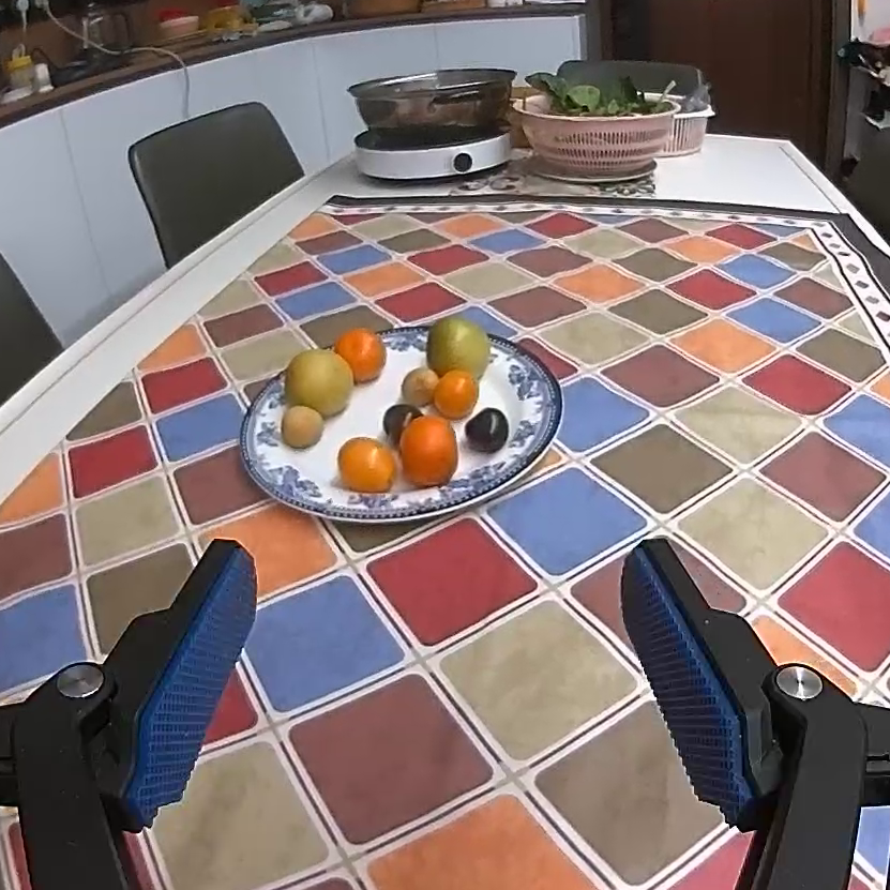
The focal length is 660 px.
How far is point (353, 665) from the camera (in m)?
0.288
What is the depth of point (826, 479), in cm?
35.6
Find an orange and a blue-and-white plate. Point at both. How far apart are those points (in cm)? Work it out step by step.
Orange: at (425, 447), depth ≈ 37.4 cm
Blue-and-white plate: at (514, 383), depth ≈ 46.5 cm
Gap across the image ≈ 7.0 cm
Depth gap = 46.5 - 37.4 = 9.1 cm
Total distance = √(gap across the image² + depth gap²) = √(7.0² + 9.1²) = 11.5 cm
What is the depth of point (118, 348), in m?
0.595
